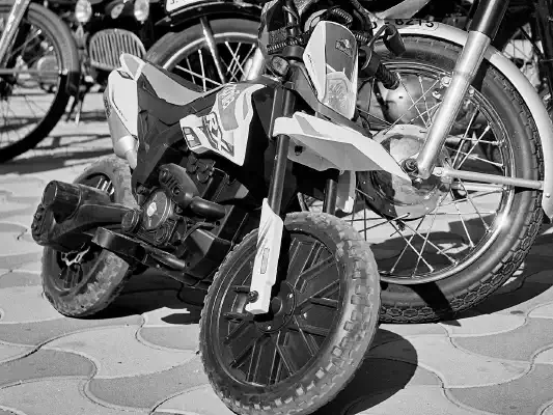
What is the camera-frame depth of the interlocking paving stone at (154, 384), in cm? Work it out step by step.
Edges: (96, 398), (202, 373)
Actual size across the line of sight ≈ 26.8 cm
Size in the image = sqrt((202 - 96)^2 + (398 - 373)^2) = 109 px
Focal length ≈ 990 px
Distance from the camera = focal length * actual size / size in the image = 990 * 26.8 / 109 = 243.4 cm
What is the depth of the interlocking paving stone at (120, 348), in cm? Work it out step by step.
Edges: (46, 345), (194, 356)
Actual size across the line of sight ≈ 39.9 cm
Size in the image = sqrt((194 - 46)^2 + (356 - 345)^2) = 148 px
Distance from the camera = focal length * actual size / size in the image = 990 * 39.9 / 148 = 266.9 cm
